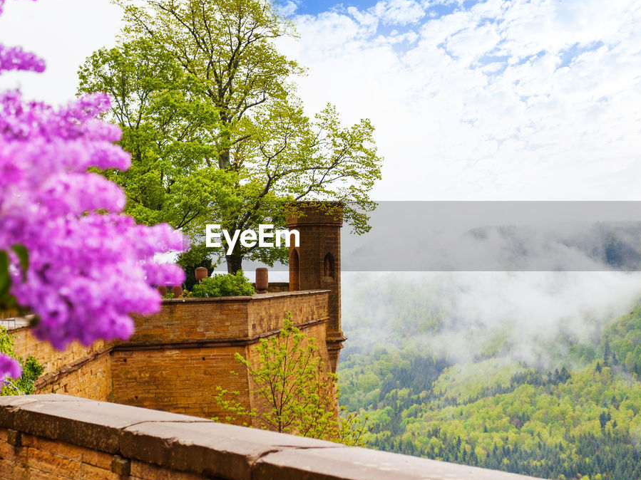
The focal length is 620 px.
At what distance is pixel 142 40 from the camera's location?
2064 centimetres

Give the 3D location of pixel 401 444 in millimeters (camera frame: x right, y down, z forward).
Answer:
(6479, 16369, 49413)

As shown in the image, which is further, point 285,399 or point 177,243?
point 285,399

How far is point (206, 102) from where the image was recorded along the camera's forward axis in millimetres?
20429

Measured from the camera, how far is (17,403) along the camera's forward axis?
17.4 ft

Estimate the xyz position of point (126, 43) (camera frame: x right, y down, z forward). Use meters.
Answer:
(-6.49, -6.57, 20.55)

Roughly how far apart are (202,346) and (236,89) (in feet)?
44.8

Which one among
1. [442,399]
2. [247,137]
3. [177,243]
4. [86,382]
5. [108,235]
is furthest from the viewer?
[442,399]

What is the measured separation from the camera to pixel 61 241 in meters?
1.13

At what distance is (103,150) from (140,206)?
53.8ft

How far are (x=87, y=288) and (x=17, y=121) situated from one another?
1.98 ft

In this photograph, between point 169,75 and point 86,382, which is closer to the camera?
point 86,382

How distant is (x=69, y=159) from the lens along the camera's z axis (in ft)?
3.55

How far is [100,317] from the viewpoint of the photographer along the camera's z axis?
3.85ft

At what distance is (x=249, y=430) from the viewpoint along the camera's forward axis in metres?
4.38

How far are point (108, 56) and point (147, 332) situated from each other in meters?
9.93

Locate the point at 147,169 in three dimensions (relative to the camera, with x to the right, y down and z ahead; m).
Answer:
(-5.29, -2.14, 18.77)

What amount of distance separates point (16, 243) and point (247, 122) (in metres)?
23.5

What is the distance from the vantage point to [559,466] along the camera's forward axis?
54.2m

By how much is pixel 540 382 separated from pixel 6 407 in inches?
3162

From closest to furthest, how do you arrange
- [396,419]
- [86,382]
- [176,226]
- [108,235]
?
1. [108,235]
2. [86,382]
3. [176,226]
4. [396,419]

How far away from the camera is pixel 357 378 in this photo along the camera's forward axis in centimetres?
5491

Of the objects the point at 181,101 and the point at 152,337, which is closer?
the point at 152,337
